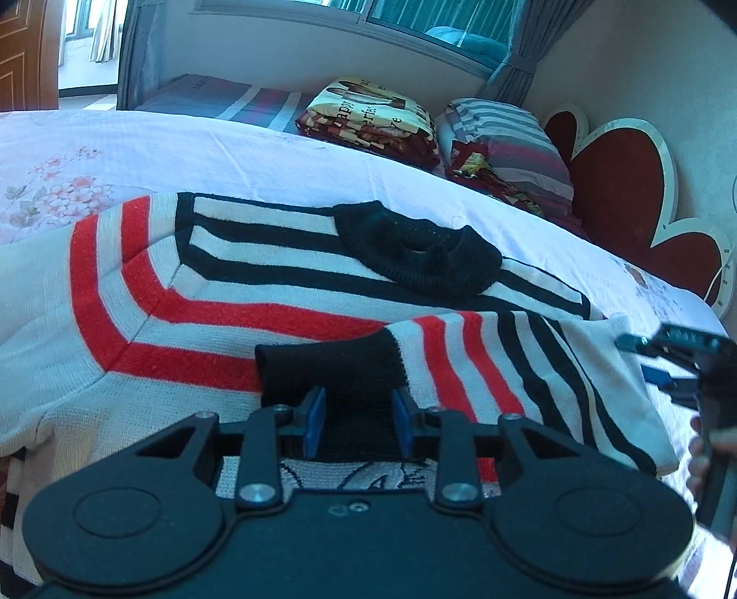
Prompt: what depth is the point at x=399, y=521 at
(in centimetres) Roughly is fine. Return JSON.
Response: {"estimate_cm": 5}

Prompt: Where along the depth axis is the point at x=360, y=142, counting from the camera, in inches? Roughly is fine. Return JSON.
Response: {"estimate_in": 42}

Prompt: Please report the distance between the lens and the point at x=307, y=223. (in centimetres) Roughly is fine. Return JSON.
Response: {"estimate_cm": 26}

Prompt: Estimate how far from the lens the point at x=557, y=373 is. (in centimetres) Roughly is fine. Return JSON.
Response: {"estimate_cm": 22}

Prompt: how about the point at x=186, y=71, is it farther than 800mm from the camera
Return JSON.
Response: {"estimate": true}

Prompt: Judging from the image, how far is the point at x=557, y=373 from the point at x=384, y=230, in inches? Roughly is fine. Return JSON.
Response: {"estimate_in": 7}

